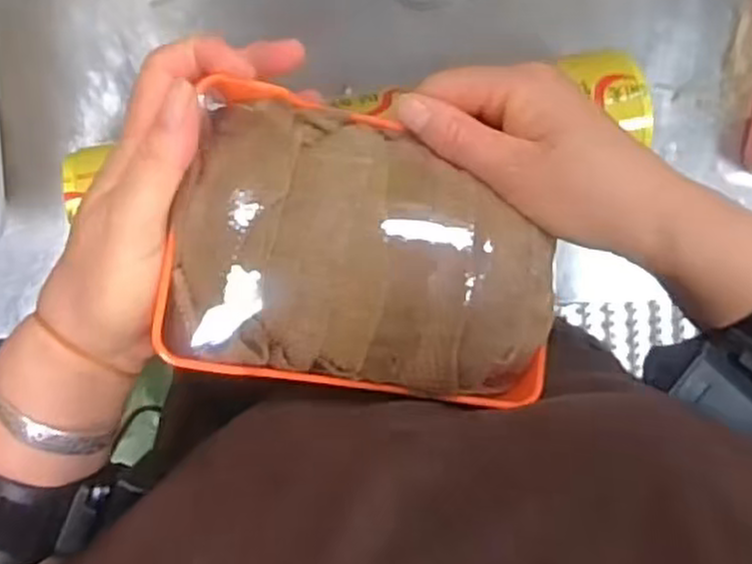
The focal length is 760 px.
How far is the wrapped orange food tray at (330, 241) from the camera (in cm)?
30.8
